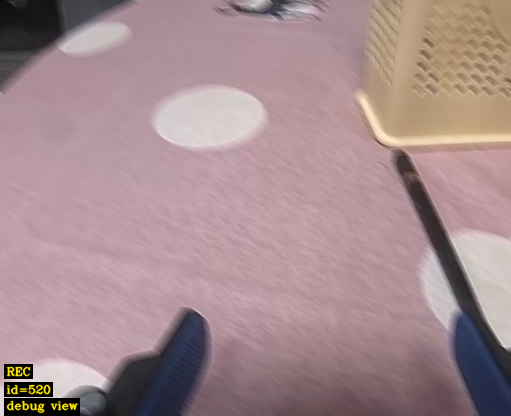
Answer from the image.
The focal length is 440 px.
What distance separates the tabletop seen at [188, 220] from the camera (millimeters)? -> 204
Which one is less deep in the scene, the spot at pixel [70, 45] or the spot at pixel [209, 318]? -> spot at pixel [209, 318]
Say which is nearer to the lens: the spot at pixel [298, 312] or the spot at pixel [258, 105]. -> spot at pixel [298, 312]
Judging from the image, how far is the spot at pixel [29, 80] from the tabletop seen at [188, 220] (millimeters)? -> 229
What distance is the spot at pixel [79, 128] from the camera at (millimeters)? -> 264
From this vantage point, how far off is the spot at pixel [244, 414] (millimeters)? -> 138
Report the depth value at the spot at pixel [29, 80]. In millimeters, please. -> 322
